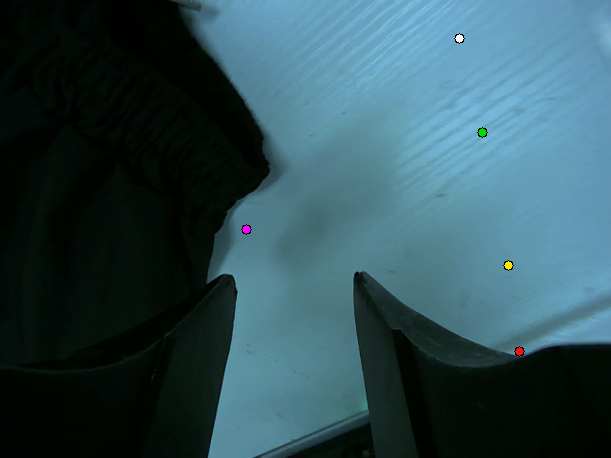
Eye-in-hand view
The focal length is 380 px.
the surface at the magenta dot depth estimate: 19.0 centimetres
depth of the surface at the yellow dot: 18.3 centimetres
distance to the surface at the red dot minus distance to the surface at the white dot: 7.0 centimetres
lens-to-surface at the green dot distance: 15.4 centimetres
